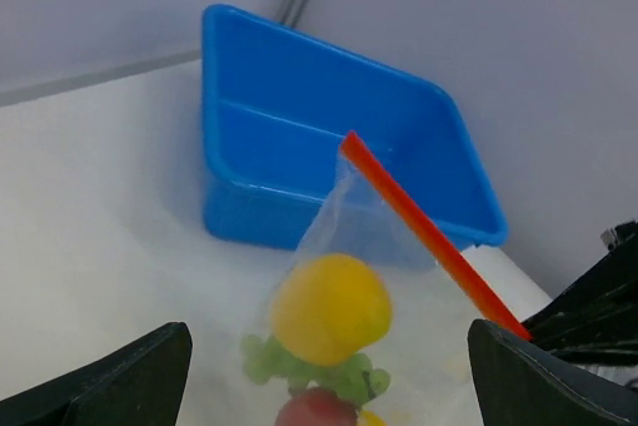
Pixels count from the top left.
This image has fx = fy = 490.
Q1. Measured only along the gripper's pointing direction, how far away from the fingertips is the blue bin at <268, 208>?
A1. 292 mm

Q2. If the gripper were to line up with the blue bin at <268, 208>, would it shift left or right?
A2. left

